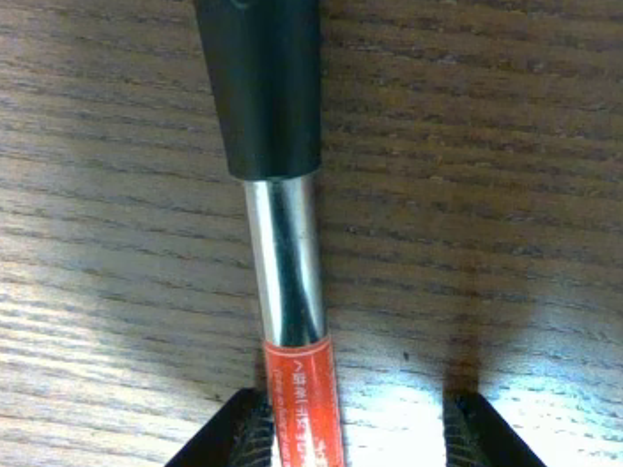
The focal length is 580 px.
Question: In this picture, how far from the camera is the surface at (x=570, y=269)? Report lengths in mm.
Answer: 83 mm

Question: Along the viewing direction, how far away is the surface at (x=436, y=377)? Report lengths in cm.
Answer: 9.4 cm

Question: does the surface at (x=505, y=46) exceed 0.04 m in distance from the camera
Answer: yep

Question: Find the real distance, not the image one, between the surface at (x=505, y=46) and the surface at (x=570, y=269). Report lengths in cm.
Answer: 3.4 cm

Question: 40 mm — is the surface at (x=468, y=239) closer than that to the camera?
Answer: nope

